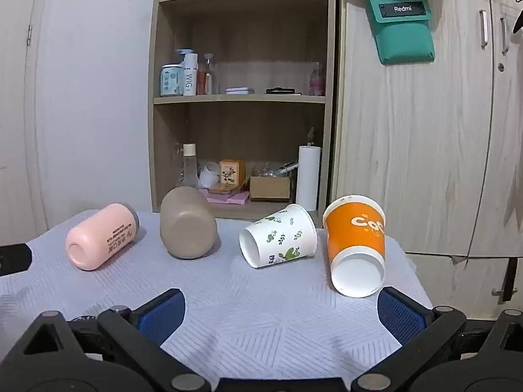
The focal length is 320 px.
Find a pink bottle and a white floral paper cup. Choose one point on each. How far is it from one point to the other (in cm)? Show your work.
Pink bottle: pixel (104, 233), depth ≈ 35.9 cm
White floral paper cup: pixel (285, 235), depth ≈ 38.9 cm
Gap in the image plane ≈ 23.0 cm
Depth gap = 38.9 - 35.9 = 3.0 cm
Total distance = sqrt(gap in the image plane^2 + depth gap^2) = sqrt(23.0^2 + 3.0^2) = 23.2 cm
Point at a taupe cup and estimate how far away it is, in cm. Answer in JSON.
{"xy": [189, 233], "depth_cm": 38.7}
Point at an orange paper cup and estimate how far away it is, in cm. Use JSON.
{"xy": [353, 220], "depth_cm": 38.4}
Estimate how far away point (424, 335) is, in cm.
7.3
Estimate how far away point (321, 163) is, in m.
0.85
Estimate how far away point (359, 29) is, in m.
0.61
